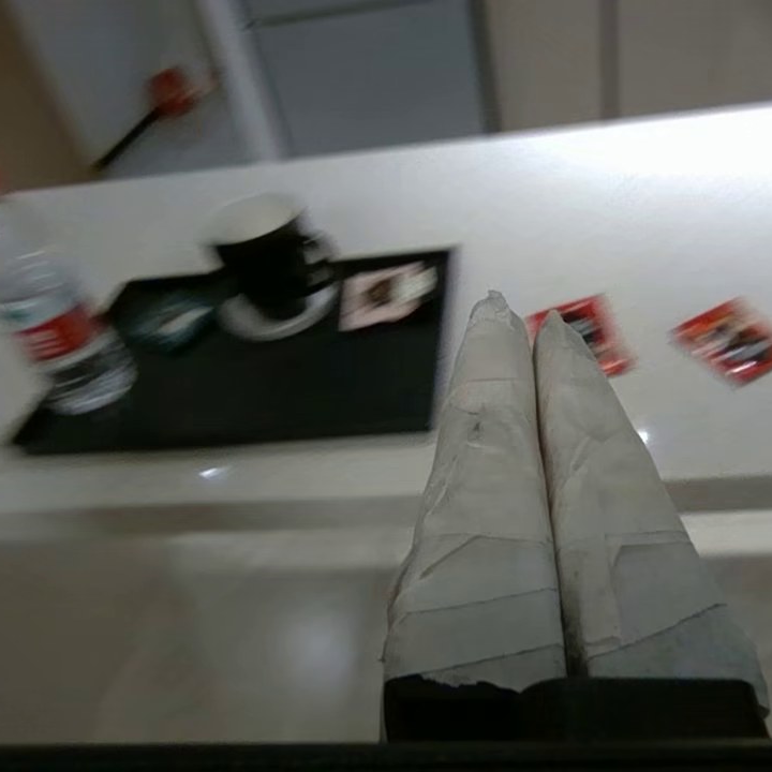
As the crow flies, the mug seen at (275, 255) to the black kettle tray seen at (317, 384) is 119 millimeters.
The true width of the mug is 109 millimeters.
